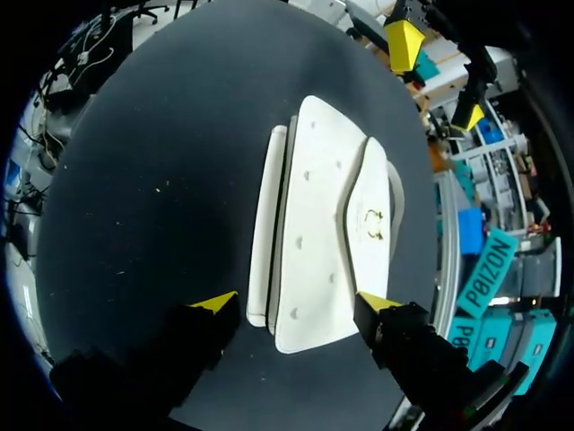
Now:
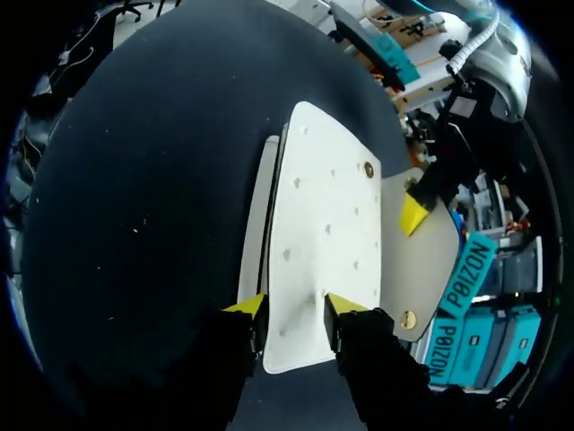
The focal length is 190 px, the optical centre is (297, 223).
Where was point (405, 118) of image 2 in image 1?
[427, 115]
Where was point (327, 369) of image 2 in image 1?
[340, 352]
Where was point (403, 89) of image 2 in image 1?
[423, 85]
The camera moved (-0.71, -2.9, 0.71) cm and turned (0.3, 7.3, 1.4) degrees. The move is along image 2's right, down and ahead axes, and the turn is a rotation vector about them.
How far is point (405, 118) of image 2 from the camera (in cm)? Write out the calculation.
In image 1: (427, 115)
Lens distortion: too large to triangulate
Depth by eye: about 148.8 cm
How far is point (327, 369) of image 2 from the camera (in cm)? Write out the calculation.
In image 1: (340, 352)
Lens distortion: too large to triangulate
Depth by eye: about 19.4 cm
